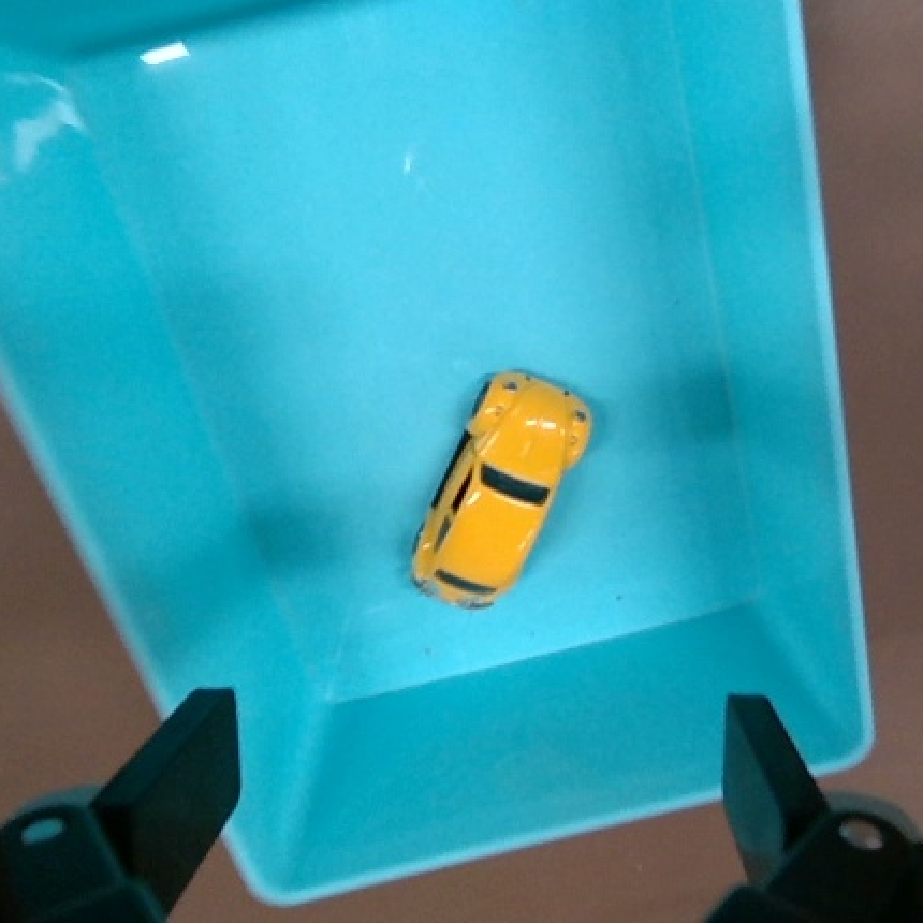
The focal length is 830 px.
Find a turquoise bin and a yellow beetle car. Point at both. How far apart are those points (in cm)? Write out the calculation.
Turquoise bin: pixel (260, 170), depth: about 31.1 cm
Yellow beetle car: pixel (526, 434), depth: about 33.6 cm
Offset across the image: about 14.1 cm
Depth offset = 33.6 - 31.1 = 2.5 cm
Straight-line distance = sqrt(offset across the image^2 + depth offset^2) = sqrt(14.1^2 + 2.5^2) = 14.3 cm
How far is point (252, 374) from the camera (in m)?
0.34
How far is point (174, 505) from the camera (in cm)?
30.8
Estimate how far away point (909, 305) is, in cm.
35.3
